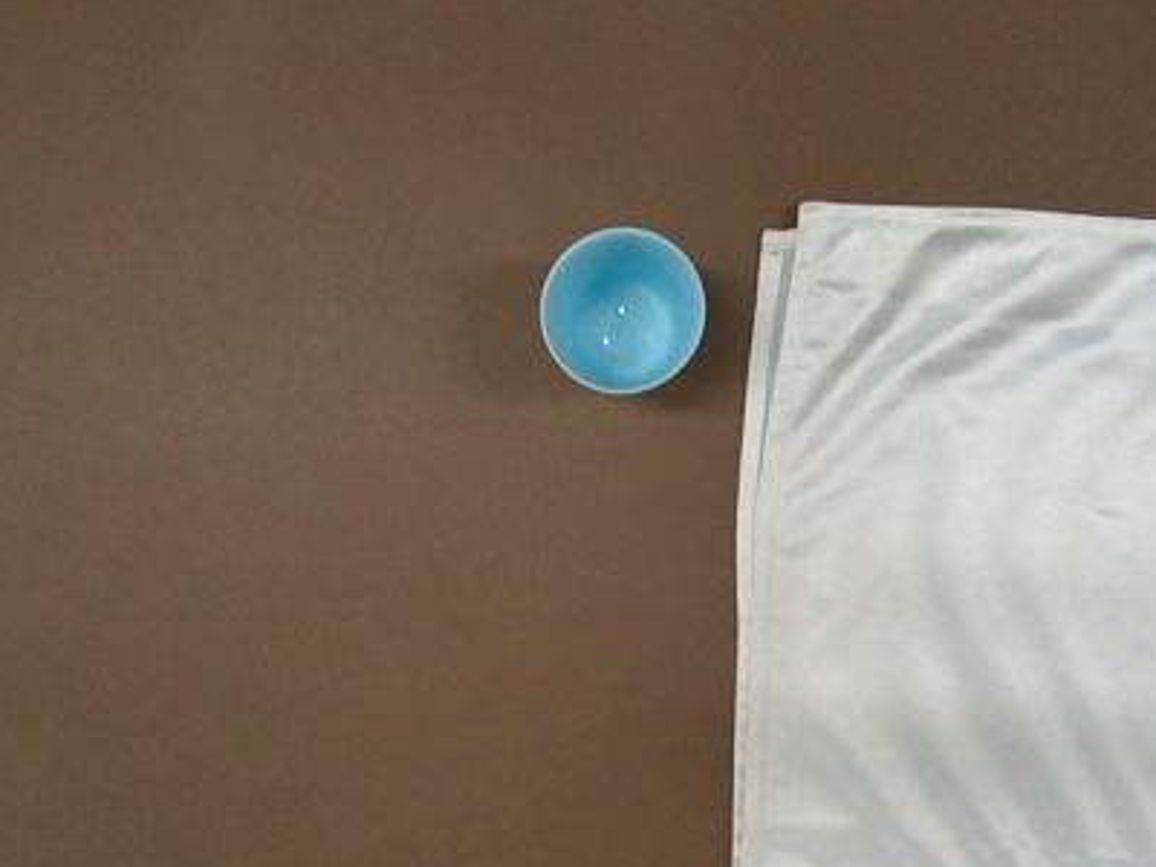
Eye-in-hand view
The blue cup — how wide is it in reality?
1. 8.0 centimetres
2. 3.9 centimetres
1
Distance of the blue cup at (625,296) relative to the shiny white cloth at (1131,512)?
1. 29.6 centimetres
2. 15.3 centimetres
1
